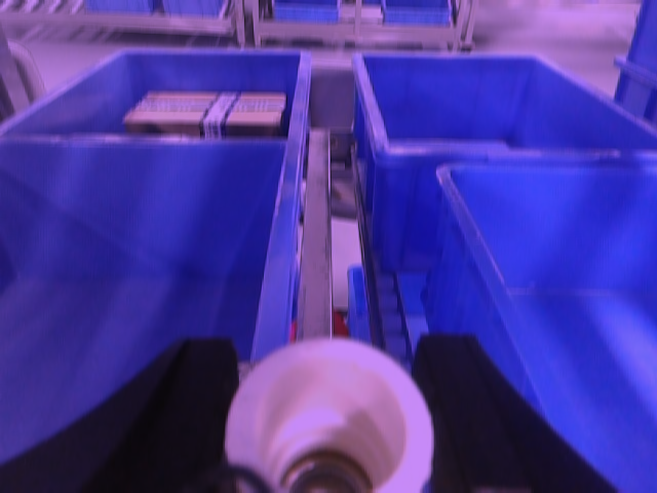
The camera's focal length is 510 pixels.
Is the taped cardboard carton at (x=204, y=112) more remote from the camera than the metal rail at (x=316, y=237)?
Yes.

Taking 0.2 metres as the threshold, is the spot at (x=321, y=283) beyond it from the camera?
Yes.

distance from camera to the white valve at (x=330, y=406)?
Approximately 0.101 metres.

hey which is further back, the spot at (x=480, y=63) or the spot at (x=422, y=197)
The more distant is the spot at (x=480, y=63).

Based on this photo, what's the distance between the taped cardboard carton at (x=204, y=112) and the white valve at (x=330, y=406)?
Around 0.746 metres, point to point.

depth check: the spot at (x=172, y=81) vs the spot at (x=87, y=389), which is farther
The spot at (x=172, y=81), it's more distant.

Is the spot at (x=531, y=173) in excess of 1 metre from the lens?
No.

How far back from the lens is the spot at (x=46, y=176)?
About 0.505 metres from the camera.

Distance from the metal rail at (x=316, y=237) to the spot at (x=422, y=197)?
About 0.145 metres.

